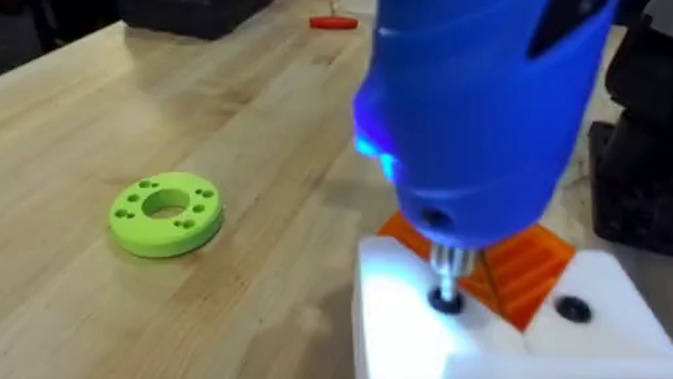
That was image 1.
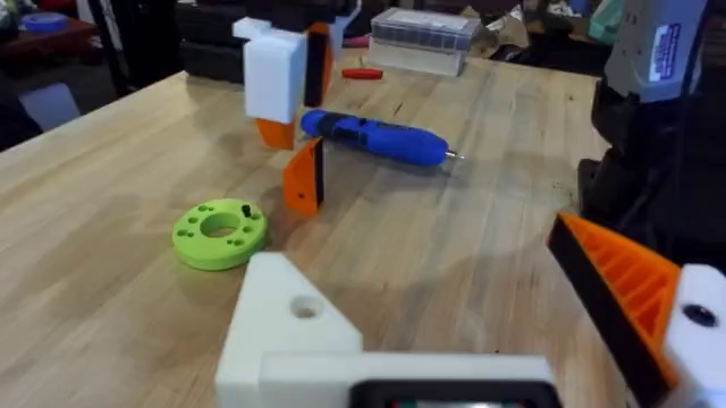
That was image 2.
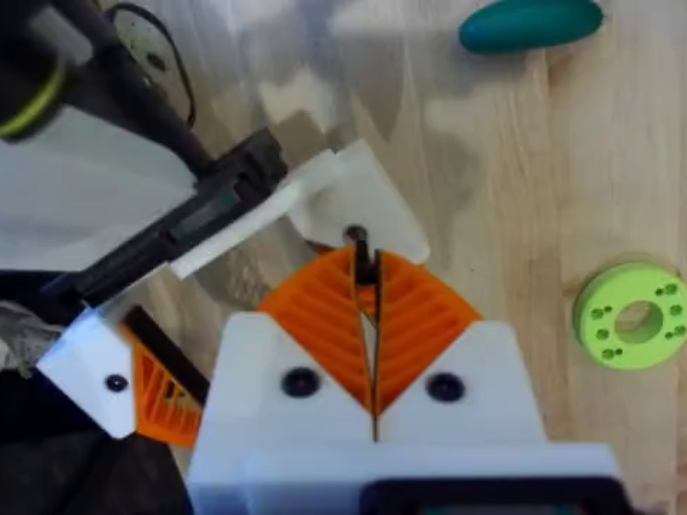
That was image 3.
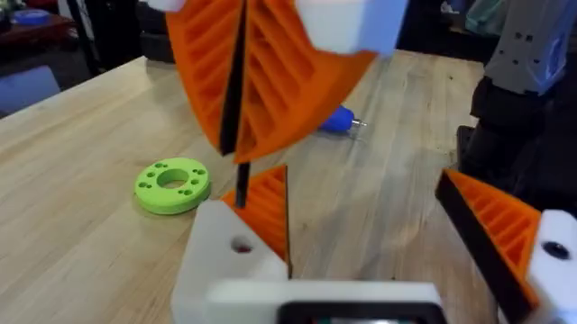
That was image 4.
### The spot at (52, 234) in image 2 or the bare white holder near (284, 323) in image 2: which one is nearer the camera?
bare white holder near (284, 323) in image 2

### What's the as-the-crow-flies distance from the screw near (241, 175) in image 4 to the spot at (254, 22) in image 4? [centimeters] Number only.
5.8

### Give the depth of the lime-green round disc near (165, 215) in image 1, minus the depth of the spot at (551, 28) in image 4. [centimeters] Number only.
9.3

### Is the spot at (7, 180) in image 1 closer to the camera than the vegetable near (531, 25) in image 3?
No.

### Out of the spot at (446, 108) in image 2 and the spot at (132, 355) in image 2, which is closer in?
spot at (132, 355) in image 2

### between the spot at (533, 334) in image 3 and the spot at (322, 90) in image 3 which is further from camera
spot at (533, 334) in image 3

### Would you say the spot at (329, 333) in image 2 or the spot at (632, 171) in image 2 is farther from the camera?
spot at (632, 171) in image 2

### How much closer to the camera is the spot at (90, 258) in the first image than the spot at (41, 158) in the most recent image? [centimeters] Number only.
7.6

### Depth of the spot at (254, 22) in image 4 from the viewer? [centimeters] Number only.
12.2

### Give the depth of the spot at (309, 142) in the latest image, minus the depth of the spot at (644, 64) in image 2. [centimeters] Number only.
16.6

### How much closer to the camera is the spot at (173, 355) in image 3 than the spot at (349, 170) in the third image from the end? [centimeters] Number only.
27.1

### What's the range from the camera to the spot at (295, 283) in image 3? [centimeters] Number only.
17.4

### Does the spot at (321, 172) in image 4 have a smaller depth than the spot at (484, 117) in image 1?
No.

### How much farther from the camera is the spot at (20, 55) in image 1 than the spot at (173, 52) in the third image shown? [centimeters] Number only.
208.5

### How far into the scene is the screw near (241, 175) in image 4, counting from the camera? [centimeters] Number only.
13.0

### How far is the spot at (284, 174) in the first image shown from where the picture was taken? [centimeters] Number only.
47.4

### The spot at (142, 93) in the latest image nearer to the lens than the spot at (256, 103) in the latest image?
No.

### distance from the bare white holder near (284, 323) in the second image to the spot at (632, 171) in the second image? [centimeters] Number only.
41.2

